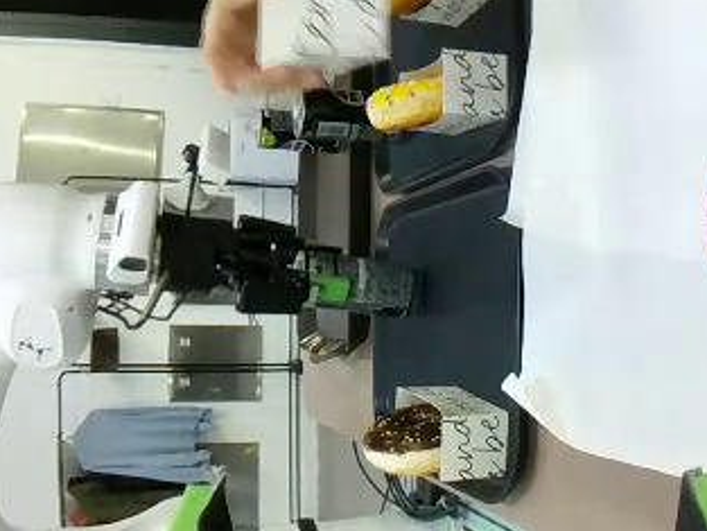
> I'm trying to figure out if the point at (x=294, y=134) or the point at (x=554, y=100) is closer to the camera. Which? Answer in a sentence.
The point at (x=554, y=100) is nearer the lens.
> How much distance separates the camera from the point at (x=455, y=28), in m? No need to be exact. Tell me briefly.
0.72 metres.
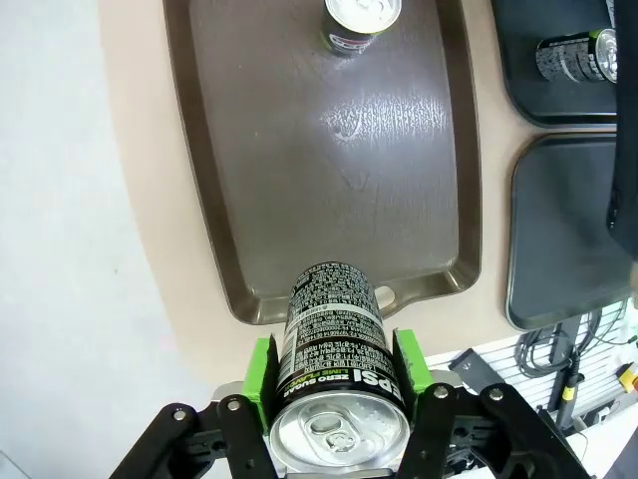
> I'm trying to figure out if the soda can seen at (x=334, y=334) or the point at (x=561, y=235) is closer to the camera. Which? Answer in a sentence.
The soda can seen at (x=334, y=334) is nearer the lens.
> How much distance separates the camera from the point at (x=548, y=234), in m? No need to be exact. Tell me briefly.
0.40 metres.
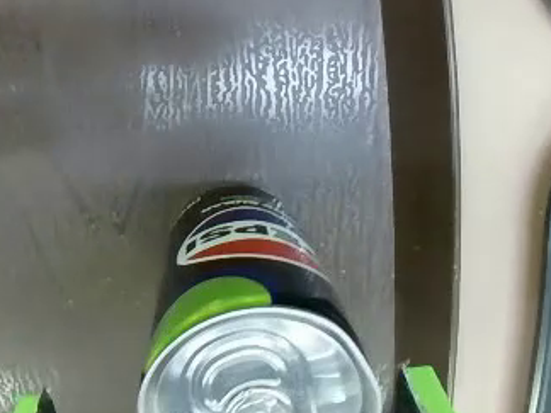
> I'm trying to figure out if the can seen at (x=238, y=277) or the brown tray seen at (x=79, y=133) is closer to the camera. Which? Answer in a sentence.
The can is nearer the lens.
> How much distance separates the camera from the point at (x=284, y=135), in m? No need to be exact. Tell me briefly.
0.23 metres.
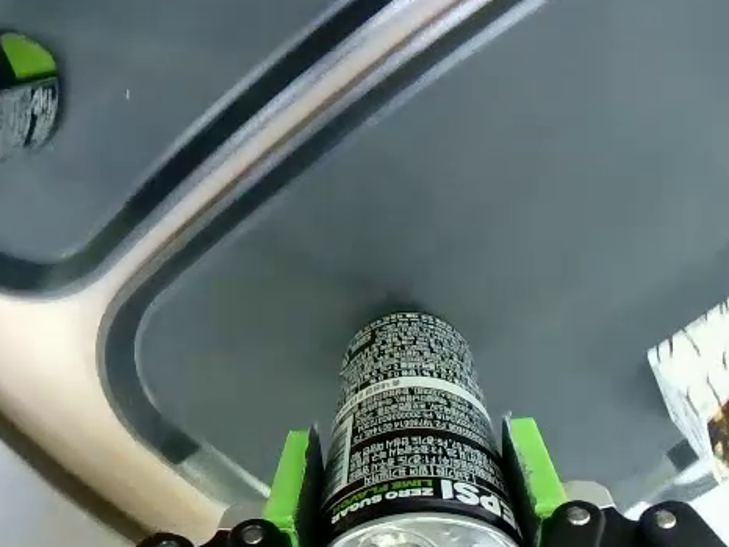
> I'm trying to figure out if the can seen at (x=412, y=433) or the point at (x=208, y=300) is closer to the camera. Which? Answer in a sentence.
The can seen at (x=412, y=433) is nearer the lens.
> How much distance separates the camera from the point at (x=60, y=424), in m? No need to be exact. Tell me briefly.
0.24 metres.
